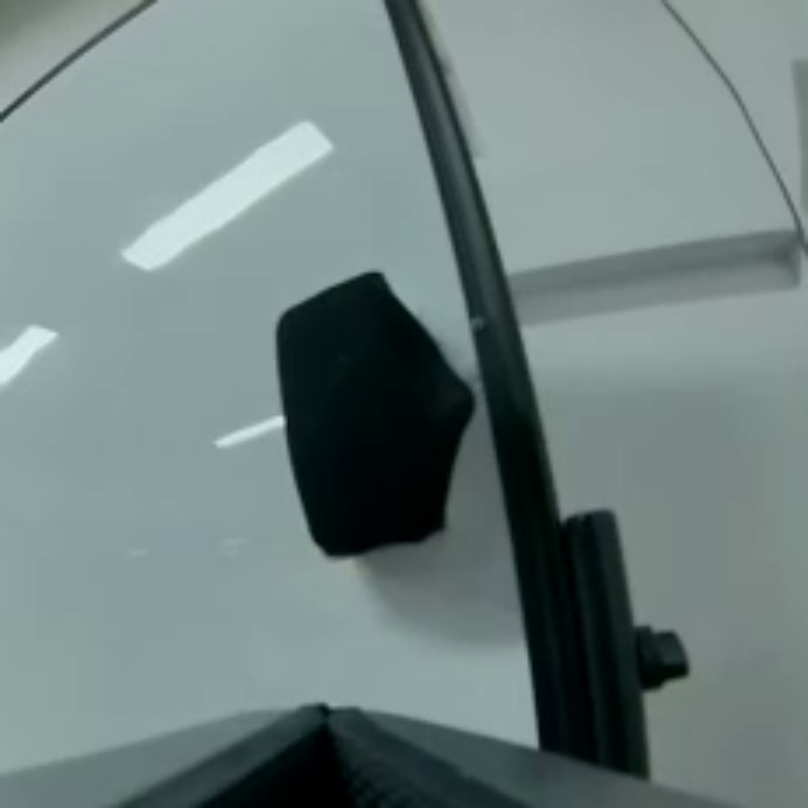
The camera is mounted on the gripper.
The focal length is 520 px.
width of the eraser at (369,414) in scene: 7.4 centimeters.
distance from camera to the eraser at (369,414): 19.1 centimeters.
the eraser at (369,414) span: 10.8 centimeters.
